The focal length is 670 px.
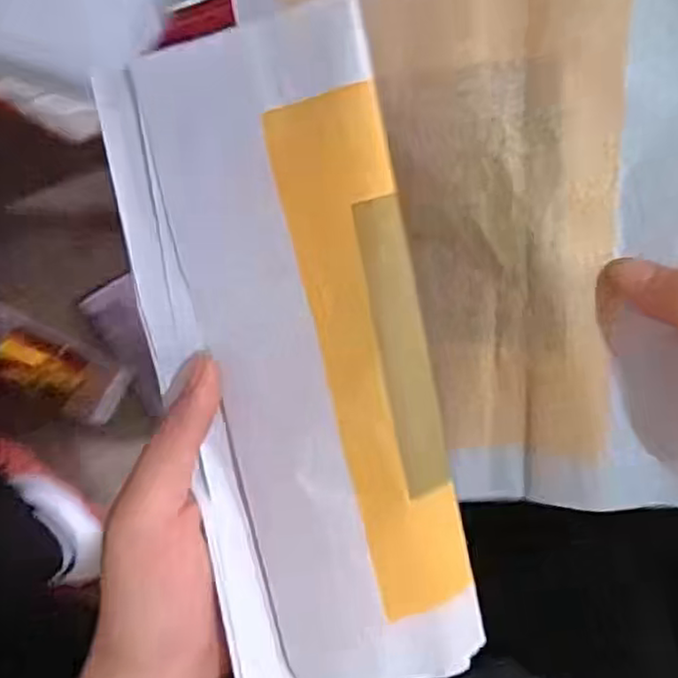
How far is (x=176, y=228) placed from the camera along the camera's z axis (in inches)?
9.23

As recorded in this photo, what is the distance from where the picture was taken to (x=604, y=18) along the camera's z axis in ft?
0.695

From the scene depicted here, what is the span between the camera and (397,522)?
238 millimetres

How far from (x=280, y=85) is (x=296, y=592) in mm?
179

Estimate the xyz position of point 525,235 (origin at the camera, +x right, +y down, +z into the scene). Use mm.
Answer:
(68, -38, 241)

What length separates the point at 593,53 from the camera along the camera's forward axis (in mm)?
216

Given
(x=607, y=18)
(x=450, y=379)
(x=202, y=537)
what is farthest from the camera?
(x=450, y=379)

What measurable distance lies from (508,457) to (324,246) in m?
0.129

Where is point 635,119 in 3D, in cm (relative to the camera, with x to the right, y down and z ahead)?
(10.2, -7.5, 22.5)

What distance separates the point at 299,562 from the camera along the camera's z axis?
247mm

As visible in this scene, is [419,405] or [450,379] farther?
[450,379]

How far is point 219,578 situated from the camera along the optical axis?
24.4 cm

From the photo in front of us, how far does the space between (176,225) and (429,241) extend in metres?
0.093

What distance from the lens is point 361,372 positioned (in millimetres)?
229

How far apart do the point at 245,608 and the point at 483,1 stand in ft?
0.746

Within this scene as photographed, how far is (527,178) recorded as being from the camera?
0.233 meters

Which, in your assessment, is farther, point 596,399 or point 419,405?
point 596,399

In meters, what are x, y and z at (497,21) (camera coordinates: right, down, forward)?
(0.053, -0.105, 0.219)

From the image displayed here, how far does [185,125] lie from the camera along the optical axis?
22.9 centimetres

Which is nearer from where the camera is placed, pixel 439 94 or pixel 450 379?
pixel 439 94

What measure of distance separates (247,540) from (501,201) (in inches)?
6.14

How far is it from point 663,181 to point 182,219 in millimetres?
169

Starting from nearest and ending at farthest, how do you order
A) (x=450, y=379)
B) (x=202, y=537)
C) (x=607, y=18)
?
(x=607, y=18) < (x=202, y=537) < (x=450, y=379)
